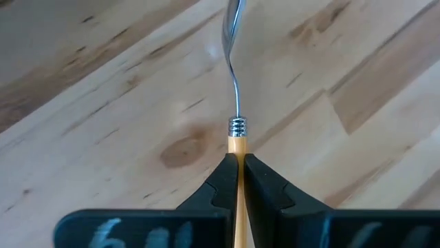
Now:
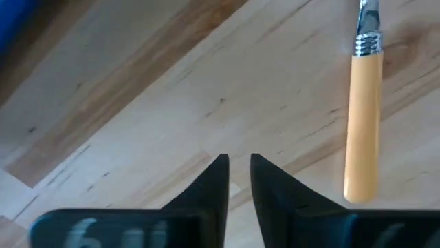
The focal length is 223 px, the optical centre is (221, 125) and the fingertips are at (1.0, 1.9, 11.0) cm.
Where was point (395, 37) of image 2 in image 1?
[184, 133]
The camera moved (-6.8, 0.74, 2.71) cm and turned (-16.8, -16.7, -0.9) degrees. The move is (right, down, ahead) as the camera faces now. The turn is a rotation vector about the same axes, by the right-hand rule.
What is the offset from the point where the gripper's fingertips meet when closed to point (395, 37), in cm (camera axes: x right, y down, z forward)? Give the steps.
In image 1: (184, 133)
Lens distortion: small
Without the rotation = (184, 133) rotated by (16.8, 16.7, 0.9) degrees = (250, 66)
Disparity in x = 250 - 395 = -145 px
Pixels from centre = 250 - 221 = 29 px
Depth = (focal length · move right - pixels from centre · move ahead) / disparity = (223 · (-6.8) - 29 · 2.71) / (-145) = (-1516.4 - 78.59) / (-145) = -1594.99 / (-145) = 11.0 cm
Right of the camera = (x - centre x) · depth / focal length = (395 - 221) · 11.0 / 223 = 8.6 cm
Down from the camera = (y - centre y) · depth / focal length = (37 - 125) · 11.0 / 223 = -4.3 cm
From the fingertips = (right, down, depth) - fingertips = (8.6, -4.3, 11.0) - (1.0, 1.9, 11.0) = (7.6, -6.2, 0.0) cm
Is that point where the fingertips would close? no
